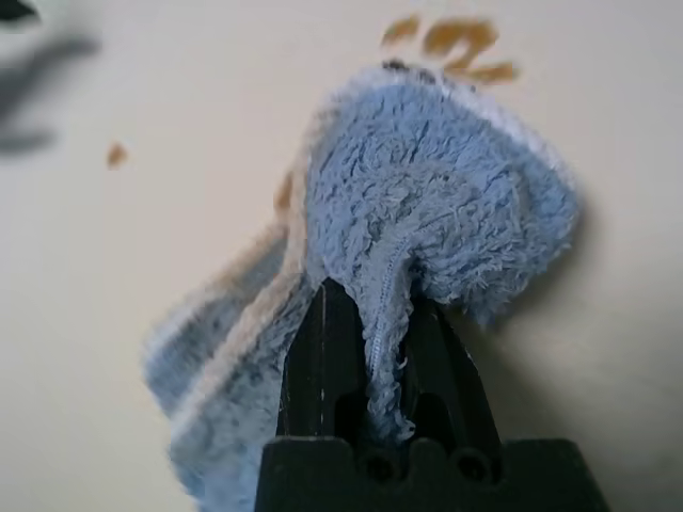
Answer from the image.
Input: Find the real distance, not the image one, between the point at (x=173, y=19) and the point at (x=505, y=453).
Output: About 30 centimetres apart.
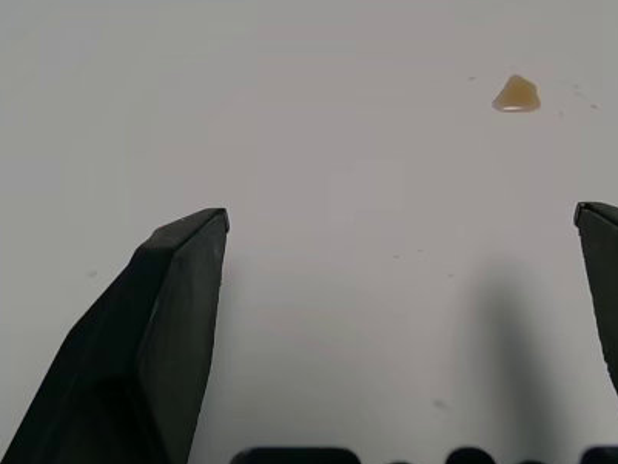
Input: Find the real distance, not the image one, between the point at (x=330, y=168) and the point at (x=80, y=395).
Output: About 11 centimetres apart.
